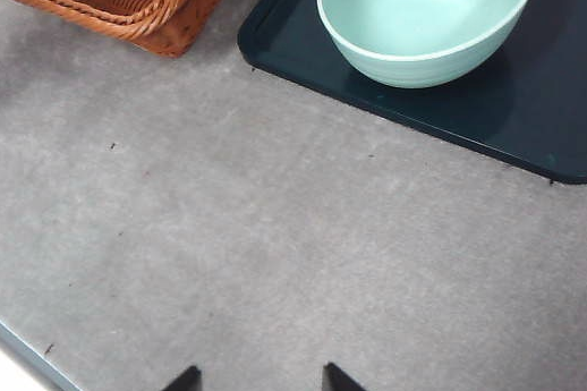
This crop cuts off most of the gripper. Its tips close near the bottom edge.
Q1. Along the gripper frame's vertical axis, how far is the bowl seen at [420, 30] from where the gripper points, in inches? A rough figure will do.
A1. 4 in up

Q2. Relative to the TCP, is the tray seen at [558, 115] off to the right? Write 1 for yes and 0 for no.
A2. 1

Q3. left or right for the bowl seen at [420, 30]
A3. right

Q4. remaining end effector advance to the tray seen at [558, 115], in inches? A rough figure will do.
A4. roughly 8 in

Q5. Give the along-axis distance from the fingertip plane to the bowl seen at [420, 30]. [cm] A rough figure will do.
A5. roughly 27 cm

